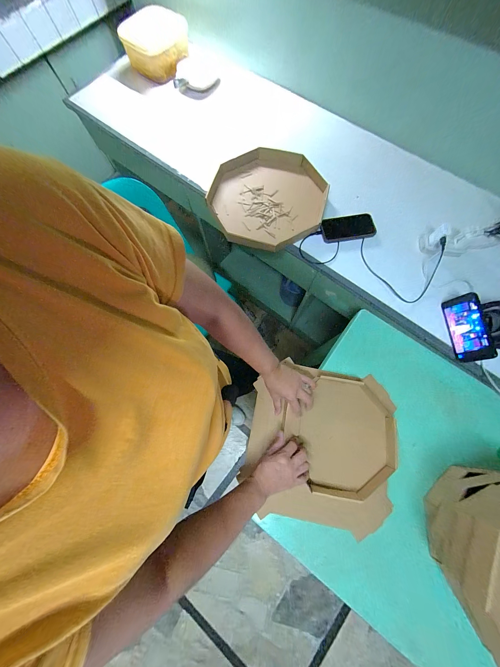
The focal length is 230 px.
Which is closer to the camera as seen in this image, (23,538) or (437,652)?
(23,538)

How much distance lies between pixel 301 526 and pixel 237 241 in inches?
29.69

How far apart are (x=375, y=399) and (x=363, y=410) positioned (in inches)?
1.61

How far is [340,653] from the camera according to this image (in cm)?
98.0

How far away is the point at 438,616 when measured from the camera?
46.3cm

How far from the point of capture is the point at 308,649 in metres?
0.970

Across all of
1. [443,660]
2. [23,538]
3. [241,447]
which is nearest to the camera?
[23,538]

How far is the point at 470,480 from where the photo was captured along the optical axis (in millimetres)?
490

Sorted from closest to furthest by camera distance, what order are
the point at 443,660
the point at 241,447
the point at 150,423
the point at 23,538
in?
the point at 23,538 < the point at 150,423 < the point at 443,660 < the point at 241,447

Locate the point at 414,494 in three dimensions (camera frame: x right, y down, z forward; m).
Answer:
(0.379, 0.371, 0.524)

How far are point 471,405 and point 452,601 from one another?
0.402m

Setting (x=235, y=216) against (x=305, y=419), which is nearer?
(x=305, y=419)

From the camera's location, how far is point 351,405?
584 millimetres

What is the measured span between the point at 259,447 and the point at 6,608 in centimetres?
49.1

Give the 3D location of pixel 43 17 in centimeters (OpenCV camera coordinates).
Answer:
(-102.3, -156.7, 112.7)

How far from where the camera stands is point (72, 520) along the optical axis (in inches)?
6.07

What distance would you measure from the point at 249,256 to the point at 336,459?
93.6cm

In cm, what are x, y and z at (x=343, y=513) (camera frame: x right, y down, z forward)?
(20.7, 39.8, 50.2)

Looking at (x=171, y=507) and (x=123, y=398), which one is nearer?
(x=123, y=398)

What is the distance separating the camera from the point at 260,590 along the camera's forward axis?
3.378ft

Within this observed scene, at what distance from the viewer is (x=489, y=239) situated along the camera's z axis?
66.7cm

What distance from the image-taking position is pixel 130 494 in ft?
0.617

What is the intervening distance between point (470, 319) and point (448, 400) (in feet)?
0.695
